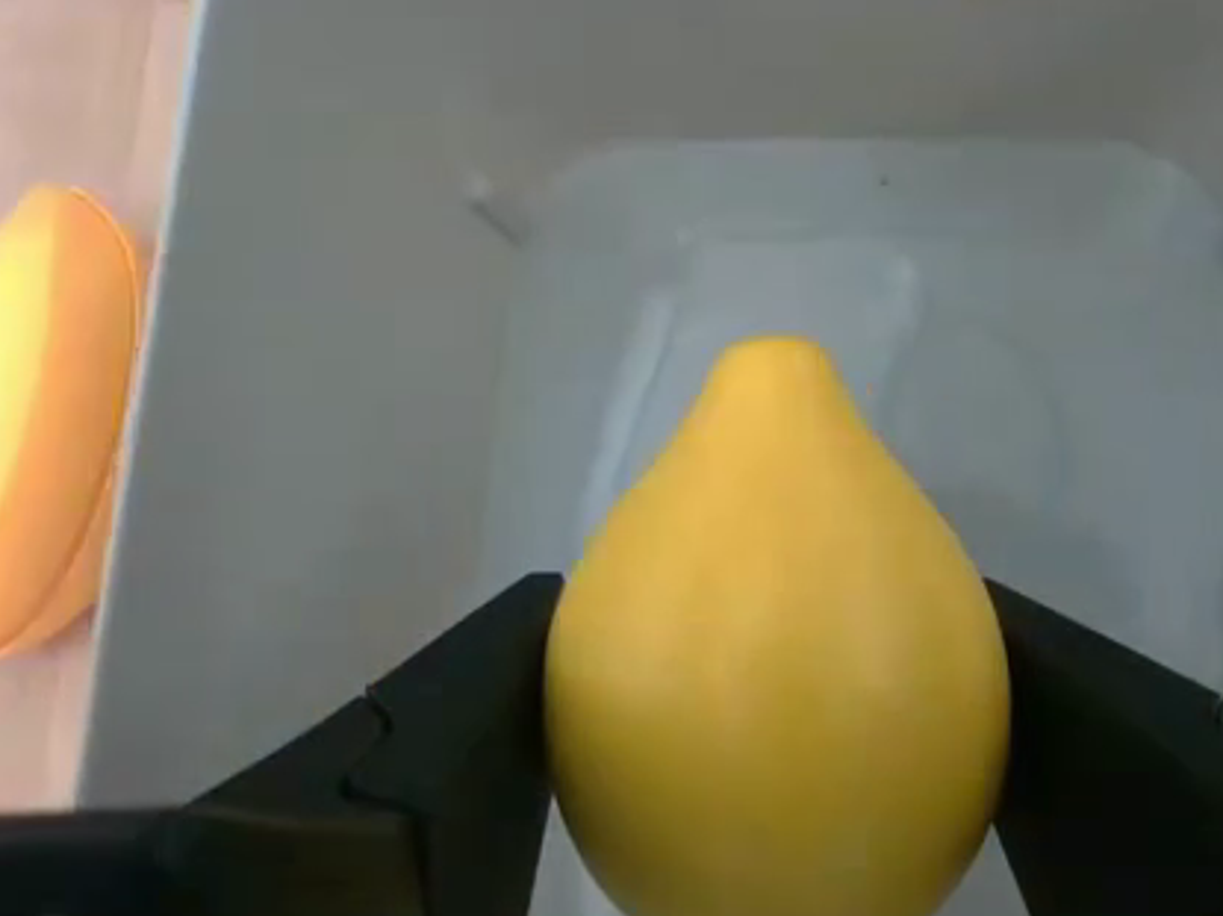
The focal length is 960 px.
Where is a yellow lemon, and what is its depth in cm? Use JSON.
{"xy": [773, 696], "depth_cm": 7.6}
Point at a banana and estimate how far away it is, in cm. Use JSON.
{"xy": [7, 428], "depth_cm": 16.2}
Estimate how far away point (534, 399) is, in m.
0.17
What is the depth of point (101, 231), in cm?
17.5
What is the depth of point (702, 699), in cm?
7.7
